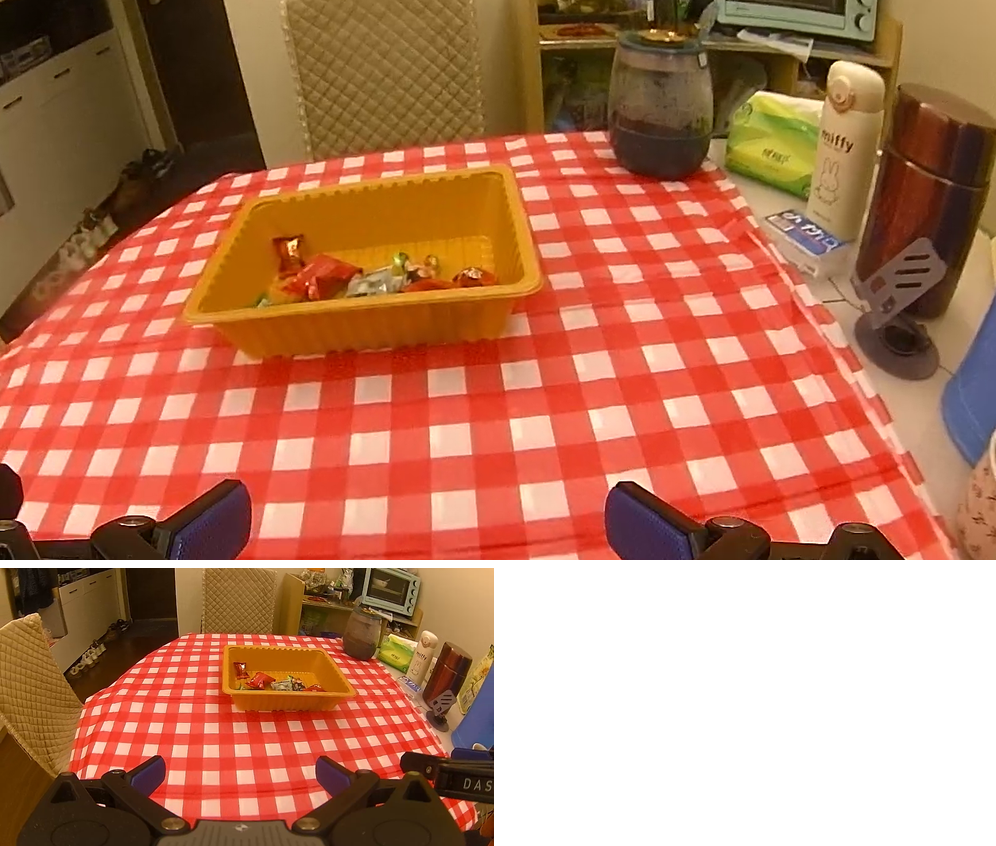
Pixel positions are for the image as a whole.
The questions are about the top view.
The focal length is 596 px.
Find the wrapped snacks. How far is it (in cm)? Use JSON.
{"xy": [368, 276], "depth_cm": 52.5}
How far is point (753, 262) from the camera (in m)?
0.496
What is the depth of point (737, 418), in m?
0.377
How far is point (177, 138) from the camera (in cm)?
320.1
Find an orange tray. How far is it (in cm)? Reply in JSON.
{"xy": [368, 327], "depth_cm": 45.6}
